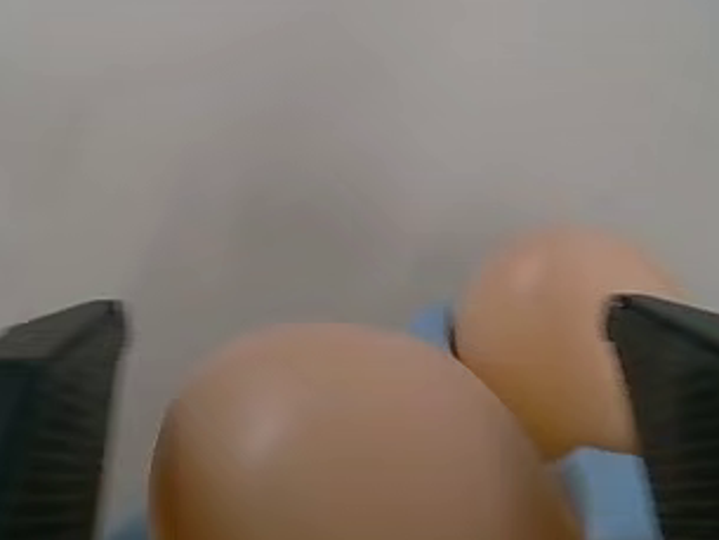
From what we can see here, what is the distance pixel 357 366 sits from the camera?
0.321ft

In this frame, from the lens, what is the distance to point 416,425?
9.2 cm

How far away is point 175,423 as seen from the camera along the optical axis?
3.91 inches

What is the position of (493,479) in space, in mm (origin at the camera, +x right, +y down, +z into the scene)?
(13, 20, 89)

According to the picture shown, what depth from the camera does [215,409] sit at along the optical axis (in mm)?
96

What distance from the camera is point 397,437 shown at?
0.091 meters

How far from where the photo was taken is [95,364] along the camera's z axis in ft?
0.290

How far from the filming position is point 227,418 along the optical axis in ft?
0.310

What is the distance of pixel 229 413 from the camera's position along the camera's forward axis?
0.095m

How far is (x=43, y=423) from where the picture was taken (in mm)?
71
